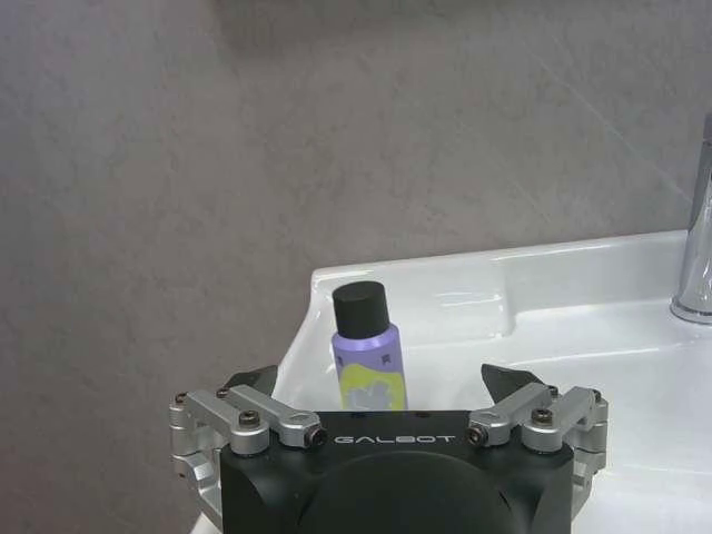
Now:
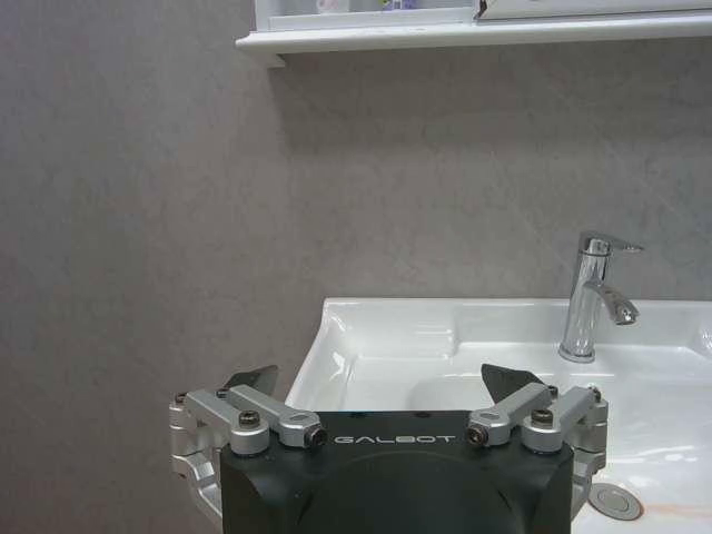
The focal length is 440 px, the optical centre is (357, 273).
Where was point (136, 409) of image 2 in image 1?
[94, 442]
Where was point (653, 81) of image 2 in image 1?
out of view
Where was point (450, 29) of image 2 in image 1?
out of view
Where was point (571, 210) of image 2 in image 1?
[673, 91]
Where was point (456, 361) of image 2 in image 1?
[514, 340]
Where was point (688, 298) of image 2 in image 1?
out of view
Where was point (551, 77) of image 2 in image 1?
out of view
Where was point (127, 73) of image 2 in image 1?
out of view
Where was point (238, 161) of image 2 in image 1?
[164, 84]
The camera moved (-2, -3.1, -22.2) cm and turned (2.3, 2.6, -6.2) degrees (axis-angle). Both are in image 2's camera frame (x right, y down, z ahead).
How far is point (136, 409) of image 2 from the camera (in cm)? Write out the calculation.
In image 1: (94, 442)
Lens distortion: small
Without the rotation = (94, 442) rotated by (-2.3, -2.6, 6.2) degrees = (43, 436)
Shift in x = 43 − 136 = -93 px
Pixels from centre = 43 − 357 = -314 px
Depth = (focal length × move right − pixels from centre × move ahead) / shift = (440 × (-2) − (-314) × (-22.2)) / (-93) = (-880 − 6970.8) / (-93) = -7850.8 / (-93) = 84.4 cm
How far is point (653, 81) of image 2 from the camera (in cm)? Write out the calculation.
In image 1: out of view, so can't triangulate
Depth ≈ 61.0 cm
